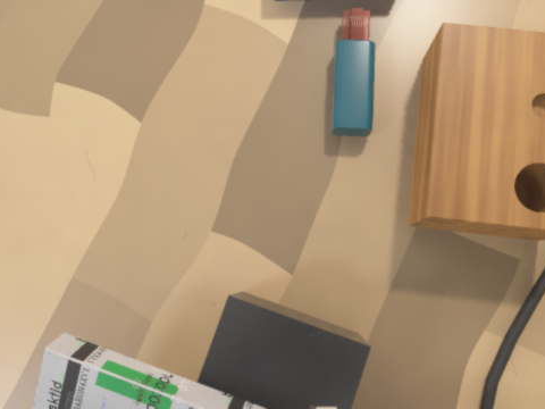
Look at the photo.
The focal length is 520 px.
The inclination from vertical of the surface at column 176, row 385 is 21°.
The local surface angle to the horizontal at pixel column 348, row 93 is 0°.
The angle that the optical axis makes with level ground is 82°.
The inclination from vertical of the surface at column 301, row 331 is 90°.
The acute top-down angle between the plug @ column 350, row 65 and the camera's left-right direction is 87°.
